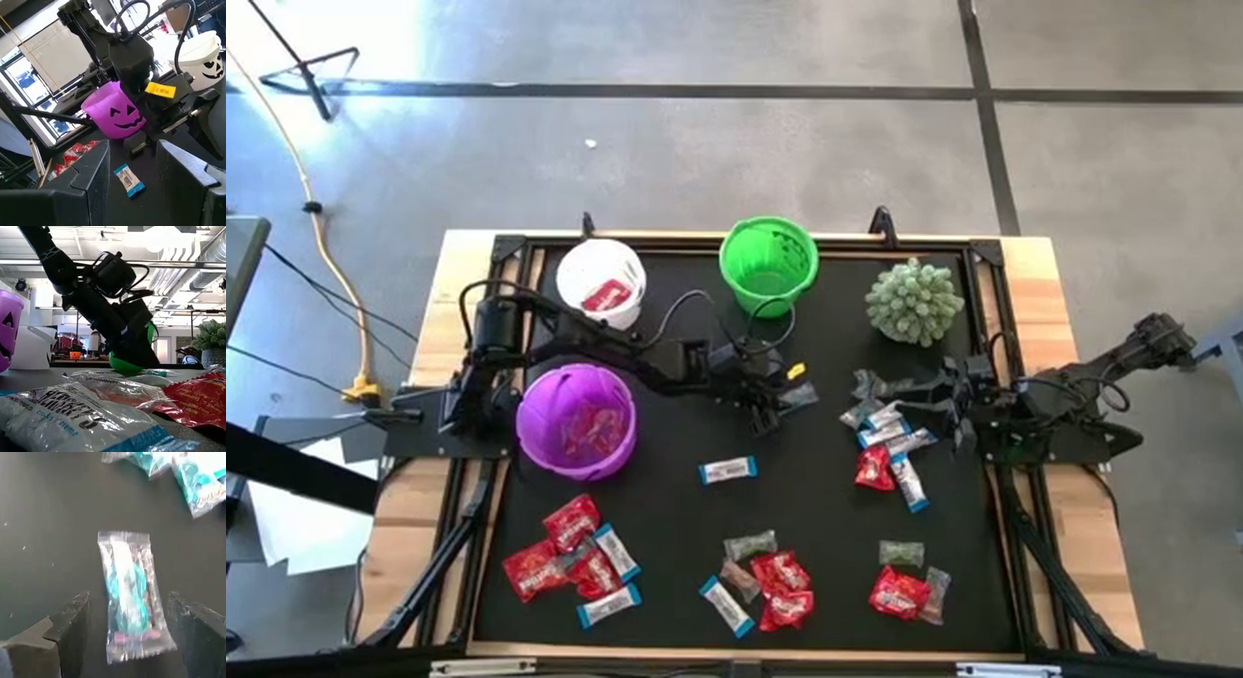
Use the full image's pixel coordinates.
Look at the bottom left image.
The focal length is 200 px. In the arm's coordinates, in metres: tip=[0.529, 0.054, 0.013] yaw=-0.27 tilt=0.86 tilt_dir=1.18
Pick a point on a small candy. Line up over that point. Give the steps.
Small candy: at (128, 594)
Spot straight below the gripper: (128, 609)
Offset right in the image ≈ 0.001 m
Offset up in the image ≈ 0.009 m
Image right, in the arm's axes = (cos(yaw), sin(yaw)) = (cos(-0.27), sin(-0.27)) = (0.964, -0.267)
Image up, in the arm's axes = (-sin(yaw), cos(yaw)) = (0.267, 0.964)
Move = offset right × image right + offset up × image up = 0.001 × (0.964, -0.267) + 0.009 × (0.267, 0.964) = (0.003, 0.008) m
Target = tip + move = (0.529, 0.054) + (0.003, 0.008) = (0.532, 0.062) m
Distance to move = √(0.003² + 0.008²) = 0.009 m
Lined up to begin with (within 0.02 m)? 0.009 < 0.02, so yes
